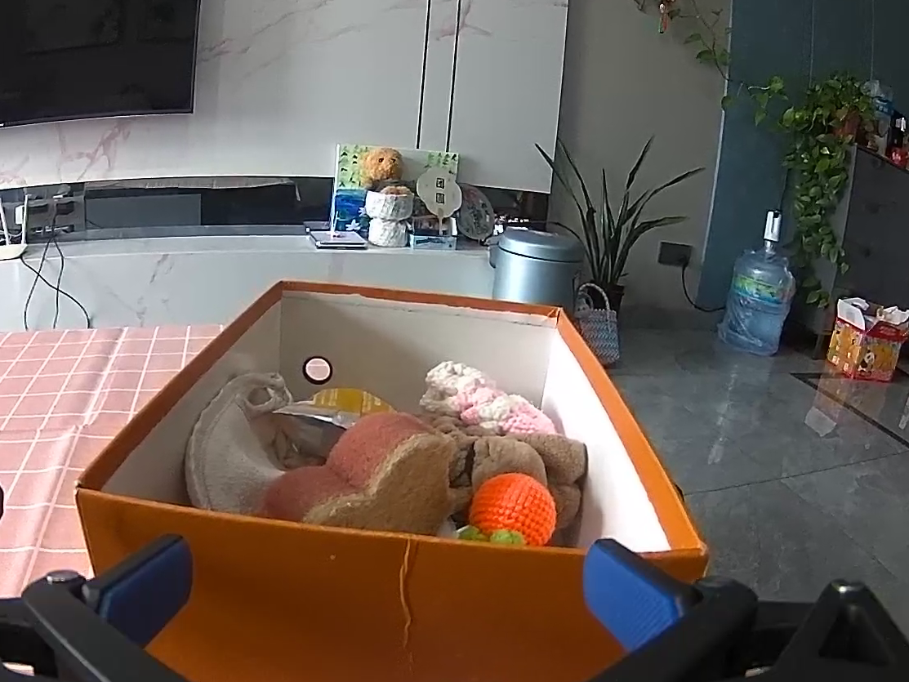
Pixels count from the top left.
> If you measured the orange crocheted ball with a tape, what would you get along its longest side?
4.1 centimetres
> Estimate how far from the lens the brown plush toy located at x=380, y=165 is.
173.0 centimetres
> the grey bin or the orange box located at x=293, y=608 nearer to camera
the orange box
